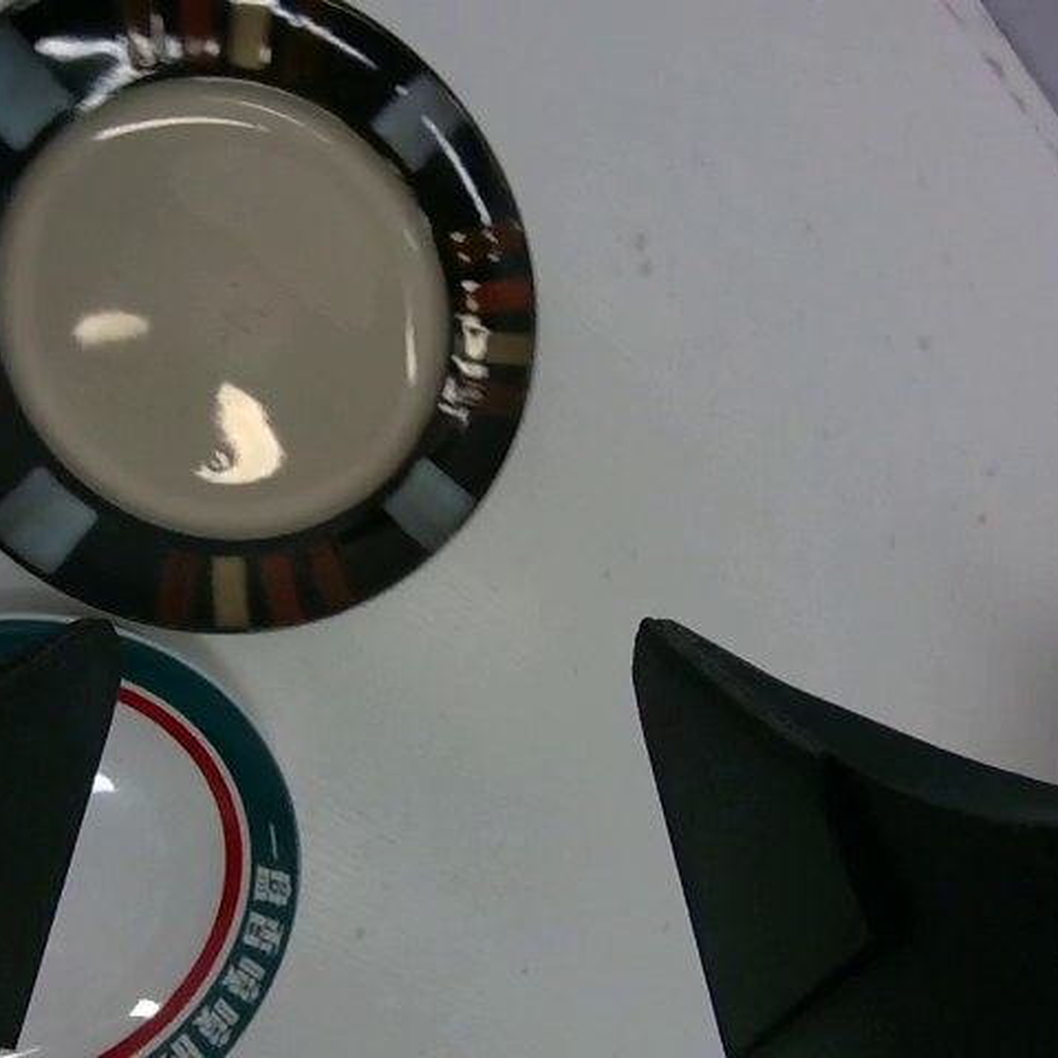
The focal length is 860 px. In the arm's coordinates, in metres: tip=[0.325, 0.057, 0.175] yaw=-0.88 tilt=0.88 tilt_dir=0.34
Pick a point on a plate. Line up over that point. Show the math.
Plate: at (203, 276)
Going straight down, the gripper lands at: (211, 555)
Offset right in the image ≈ 0.001 m
Offset up in the image ≈ 0.097 m
Image right, in the arm's axes = (cos(yaw), sin(yaw)) = (cos(-0.88), sin(-0.88)) = (0.637, -0.771)
Image up, in the arm's axes = (-sin(yaw), cos(yaw)) = (0.771, 0.637)
Move = offset right × image right + offset up × image up = 0.001 × (0.637, -0.771) + 0.097 × (0.771, 0.637) = (0.075, 0.061) m
Target = tip + move = (0.325, 0.057) + (0.075, 0.061) = (0.400, 0.118) m
Distance to move = √(0.075² + 0.061²) = 0.097 m
Lined up to begin with (within 0.02 m)? 0.097 ≥ 0.02, so no
